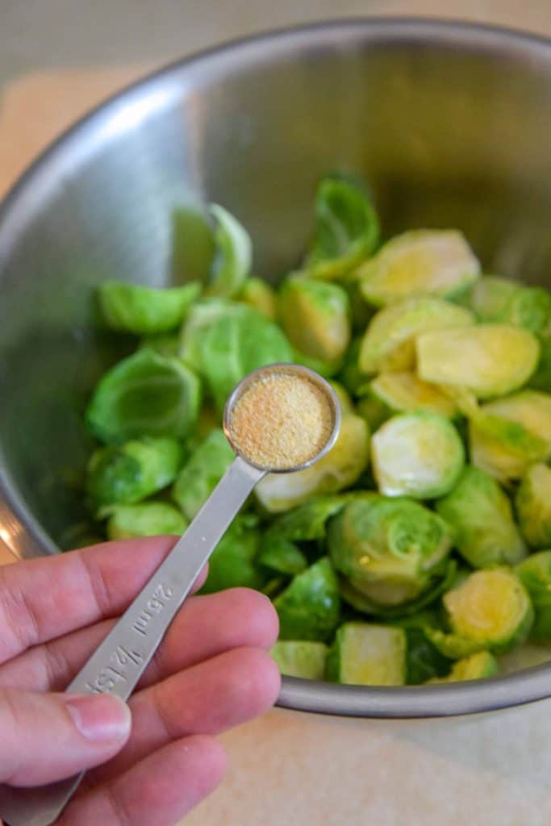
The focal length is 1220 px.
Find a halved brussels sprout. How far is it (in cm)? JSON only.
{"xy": [388, 548], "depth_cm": 30.6}
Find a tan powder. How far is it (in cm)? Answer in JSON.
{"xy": [281, 421], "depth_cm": 28.1}
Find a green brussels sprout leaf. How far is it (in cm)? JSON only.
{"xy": [144, 399], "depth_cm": 35.6}
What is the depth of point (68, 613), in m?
0.261
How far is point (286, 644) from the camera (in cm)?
30.4
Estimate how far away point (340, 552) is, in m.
0.315
